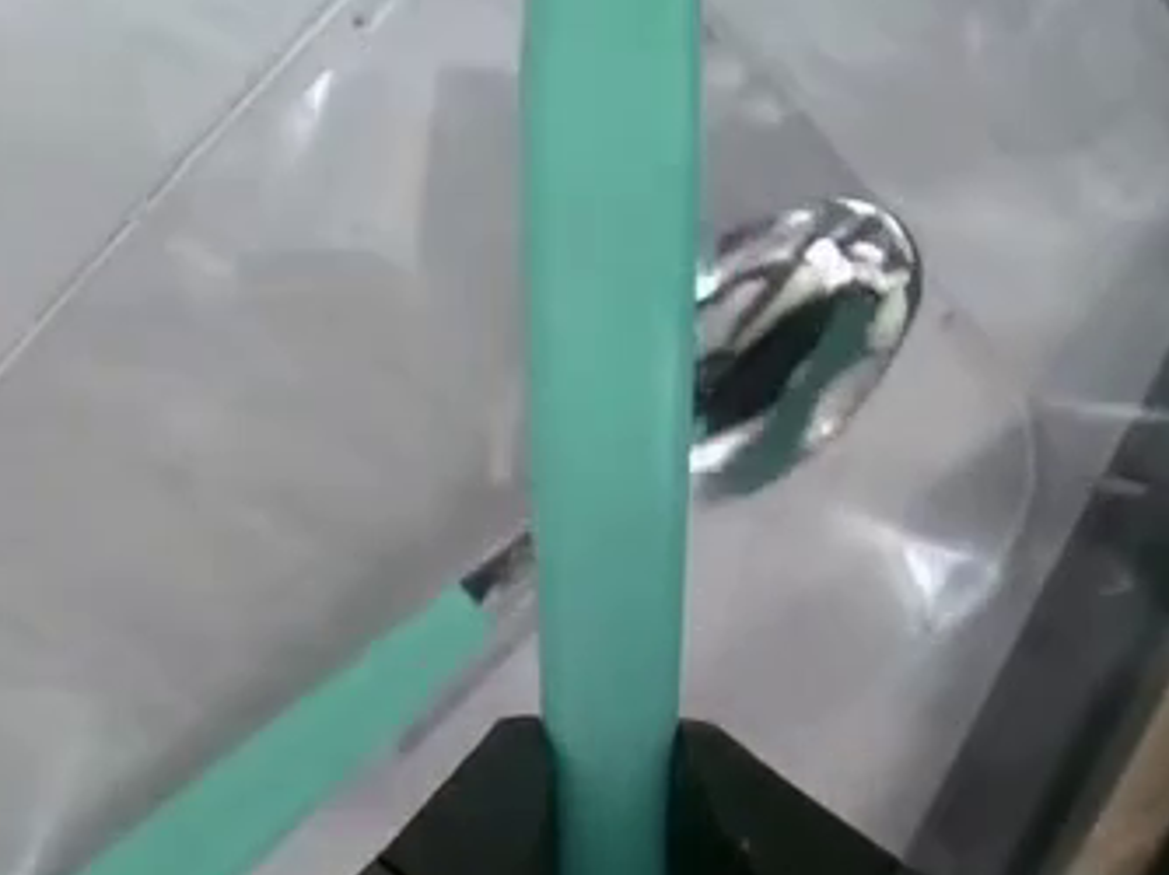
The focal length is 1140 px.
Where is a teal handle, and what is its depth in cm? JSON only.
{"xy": [610, 22], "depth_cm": 8.1}
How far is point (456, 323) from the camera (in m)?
0.184
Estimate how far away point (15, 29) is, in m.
0.163
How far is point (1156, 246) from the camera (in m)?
0.201
